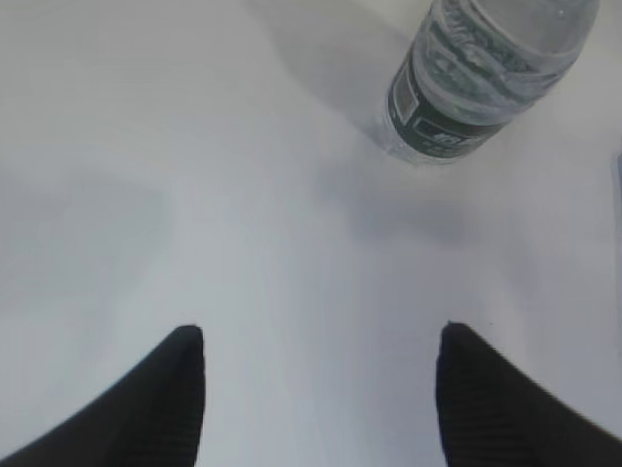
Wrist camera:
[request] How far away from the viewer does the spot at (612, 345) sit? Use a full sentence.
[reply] Seen from the camera, the spot at (612, 345) lies at a depth of 11.6 inches.
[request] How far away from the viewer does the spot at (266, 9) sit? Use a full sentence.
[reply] Seen from the camera, the spot at (266, 9) lies at a depth of 11.9 inches.
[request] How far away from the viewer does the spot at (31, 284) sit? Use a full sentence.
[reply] Seen from the camera, the spot at (31, 284) lies at a depth of 11.0 inches.
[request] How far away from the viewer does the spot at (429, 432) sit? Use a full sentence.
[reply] Seen from the camera, the spot at (429, 432) lies at a depth of 11.1 inches.
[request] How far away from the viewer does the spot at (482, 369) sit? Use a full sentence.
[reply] Seen from the camera, the spot at (482, 369) lies at a depth of 3.8 inches.
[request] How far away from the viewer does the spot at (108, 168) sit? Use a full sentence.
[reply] Seen from the camera, the spot at (108, 168) lies at a depth of 11.3 inches.
